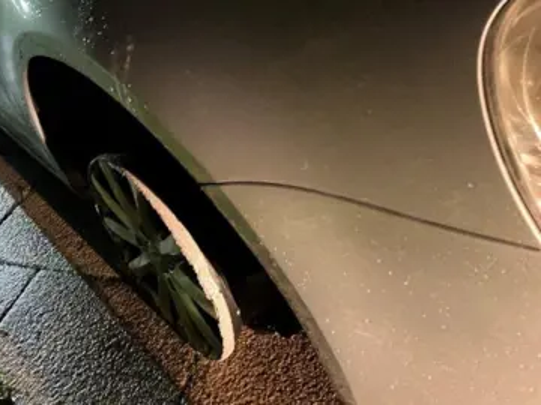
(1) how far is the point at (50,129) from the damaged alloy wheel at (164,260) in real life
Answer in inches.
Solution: Estimated: 12.0 inches.
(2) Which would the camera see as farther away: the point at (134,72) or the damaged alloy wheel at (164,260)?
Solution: The damaged alloy wheel at (164,260), I'd say.
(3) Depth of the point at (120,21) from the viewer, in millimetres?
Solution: I'd say 1460 millimetres.
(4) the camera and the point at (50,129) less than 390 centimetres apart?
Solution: yes
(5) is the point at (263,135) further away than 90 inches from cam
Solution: no
